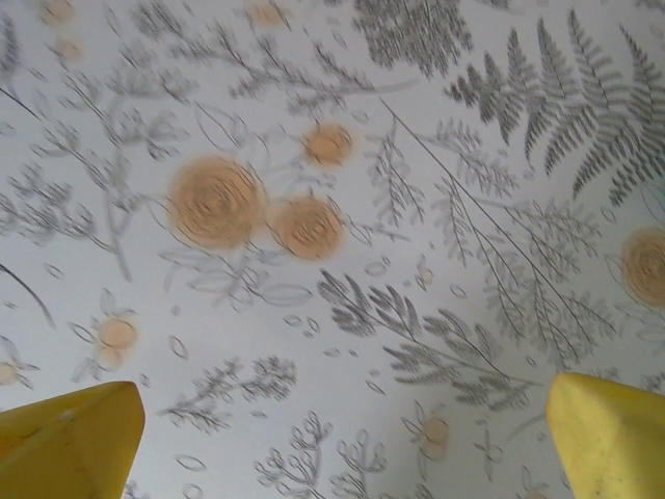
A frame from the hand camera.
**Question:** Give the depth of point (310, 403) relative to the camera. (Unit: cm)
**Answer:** 16.9 centimetres

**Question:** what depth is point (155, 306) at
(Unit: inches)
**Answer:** 6.5 inches

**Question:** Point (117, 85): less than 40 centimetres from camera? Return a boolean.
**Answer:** True

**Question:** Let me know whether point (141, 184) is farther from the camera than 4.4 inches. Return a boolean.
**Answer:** True

